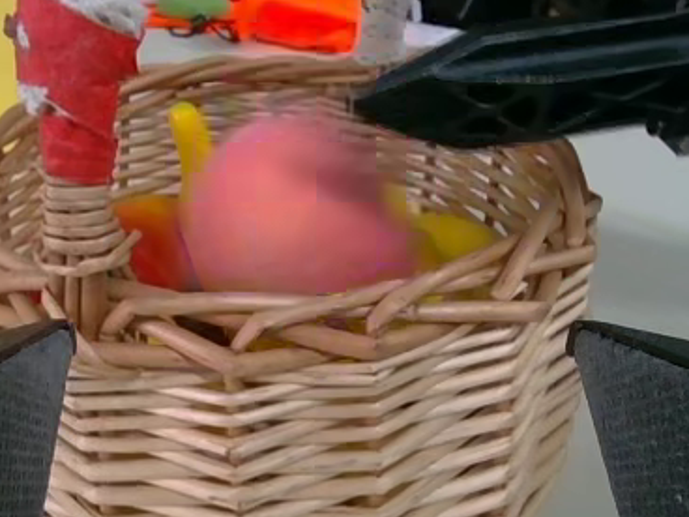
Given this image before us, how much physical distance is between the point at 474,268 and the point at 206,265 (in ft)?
0.242

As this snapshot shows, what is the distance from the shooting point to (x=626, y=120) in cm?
16.0

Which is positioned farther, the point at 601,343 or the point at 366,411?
the point at 366,411

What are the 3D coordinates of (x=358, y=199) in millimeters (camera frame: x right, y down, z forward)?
(3, -15, 197)

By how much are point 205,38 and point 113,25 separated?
61.5 cm

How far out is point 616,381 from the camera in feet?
0.317

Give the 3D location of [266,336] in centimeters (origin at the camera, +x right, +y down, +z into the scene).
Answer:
(-1.5, 1.5, 14.6)

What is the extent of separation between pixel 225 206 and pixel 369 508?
8.5 centimetres

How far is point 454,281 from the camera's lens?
0.156 m

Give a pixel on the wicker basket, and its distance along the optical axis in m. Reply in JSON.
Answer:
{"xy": [278, 459], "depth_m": 0.160}

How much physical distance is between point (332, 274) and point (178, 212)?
0.187ft

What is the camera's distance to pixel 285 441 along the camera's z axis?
15.7 centimetres

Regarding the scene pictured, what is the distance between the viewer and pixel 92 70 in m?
0.128

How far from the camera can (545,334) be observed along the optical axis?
0.585 ft

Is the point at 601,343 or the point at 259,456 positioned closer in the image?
the point at 601,343

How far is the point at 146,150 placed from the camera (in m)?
0.302

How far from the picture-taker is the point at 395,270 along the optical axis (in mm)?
192
